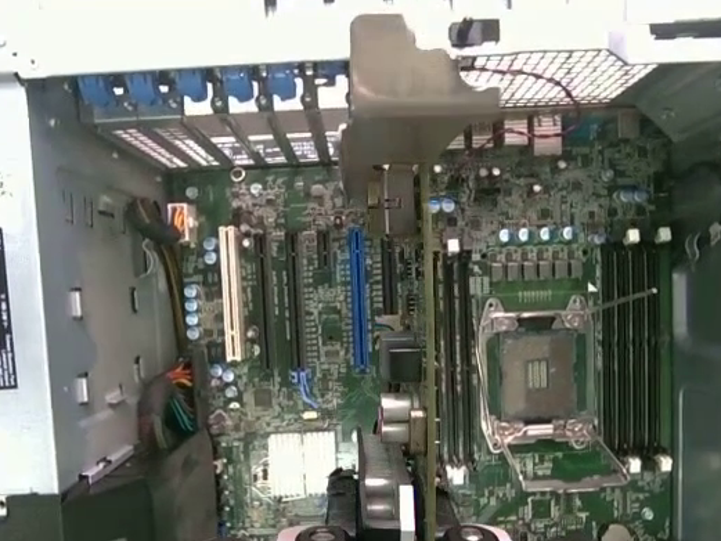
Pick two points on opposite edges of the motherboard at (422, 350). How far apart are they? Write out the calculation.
Real size ≈ 30.6 cm
Opposite edges: (206, 360), (669, 339)
Size in the image = √((669 - 206)² + (360 - 339)²) = 463 px
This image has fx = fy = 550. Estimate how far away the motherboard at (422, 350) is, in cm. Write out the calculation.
Distance = focal length × real size / size in the image = 550 × 30.6 / 463 = 36.3 cm
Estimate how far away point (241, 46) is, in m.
0.20
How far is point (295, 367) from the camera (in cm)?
35.7
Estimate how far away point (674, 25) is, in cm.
21.8
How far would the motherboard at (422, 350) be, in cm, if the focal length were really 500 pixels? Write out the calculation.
Distance = focal length × real size / size in the image = 500 × 30.6 / 463 = 33.0 cm
